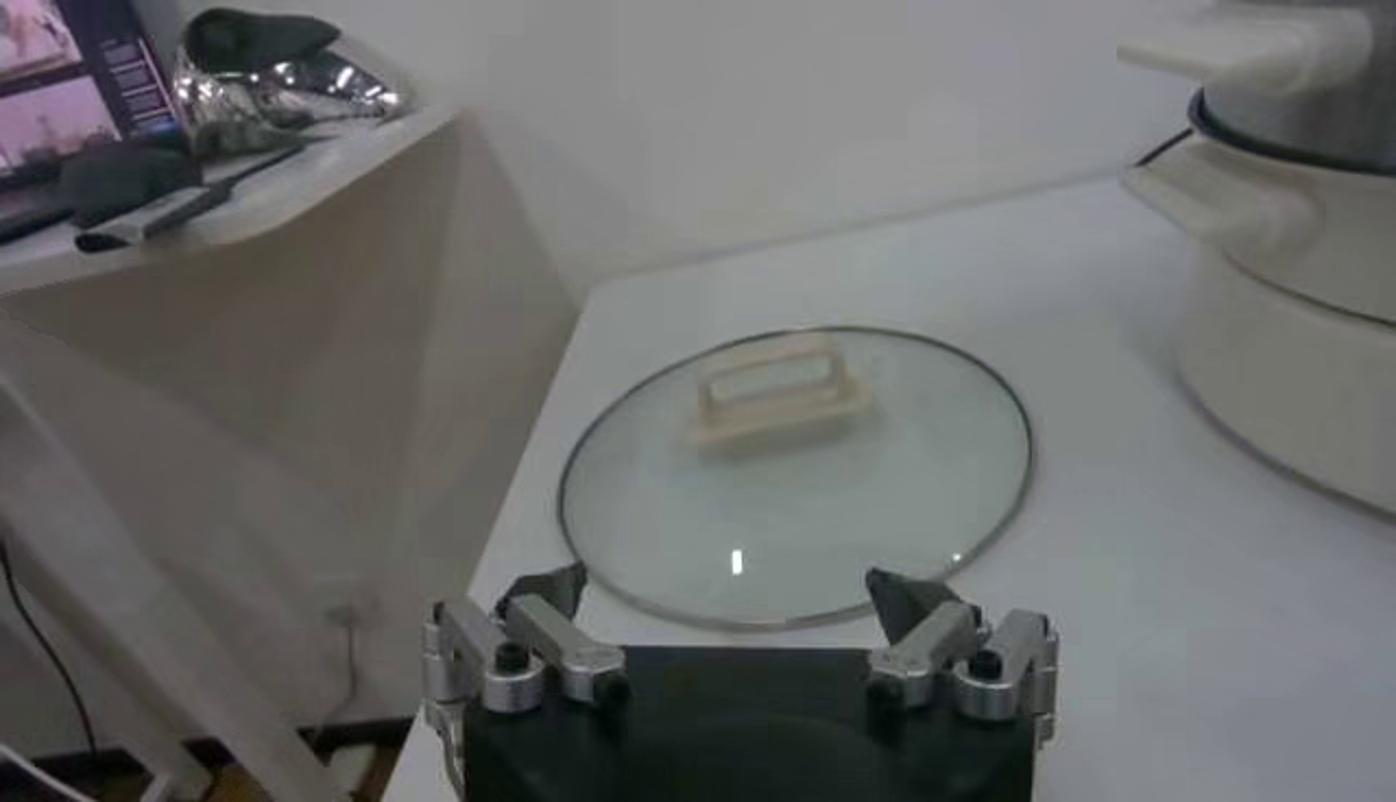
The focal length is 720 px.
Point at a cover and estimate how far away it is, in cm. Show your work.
Location: (797, 471)
Opposite edges: (557, 502), (1035, 454)
Span in the image = √((1035 - 557)² + (502 - 454)²) = 480 px
True span ≈ 27.7 cm
Distance from the camera = focal length · true span / span in the image = 720 · 27.7 / 480 = 41.5 cm
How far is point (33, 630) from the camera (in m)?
1.079
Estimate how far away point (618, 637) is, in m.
0.342
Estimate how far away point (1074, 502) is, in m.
0.354
